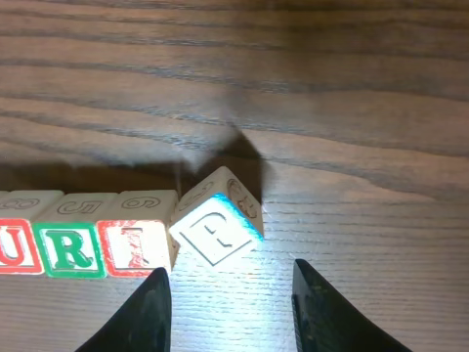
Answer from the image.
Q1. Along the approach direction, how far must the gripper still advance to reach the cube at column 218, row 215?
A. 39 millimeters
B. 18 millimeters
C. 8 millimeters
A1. A. 39 millimeters

